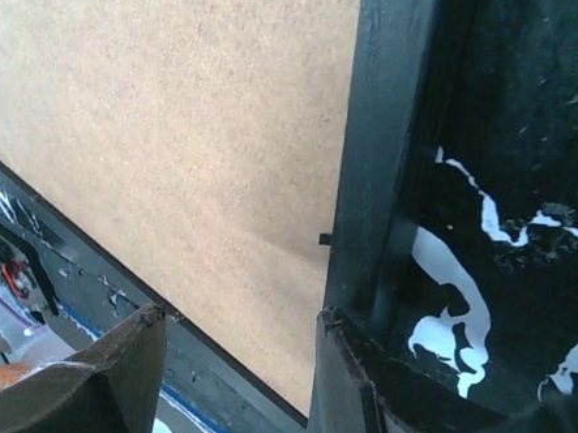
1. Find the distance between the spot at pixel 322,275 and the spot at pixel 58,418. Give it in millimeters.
Around 106 millimeters, point to point.
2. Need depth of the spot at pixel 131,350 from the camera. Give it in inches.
Approximately 4 inches.
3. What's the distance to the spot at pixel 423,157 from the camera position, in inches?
About 5 inches from the camera.
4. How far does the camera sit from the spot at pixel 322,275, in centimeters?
Its depth is about 17 centimeters.
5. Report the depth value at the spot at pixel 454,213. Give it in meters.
The camera is 0.13 meters from the spot at pixel 454,213.
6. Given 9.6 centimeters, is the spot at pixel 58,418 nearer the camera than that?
yes
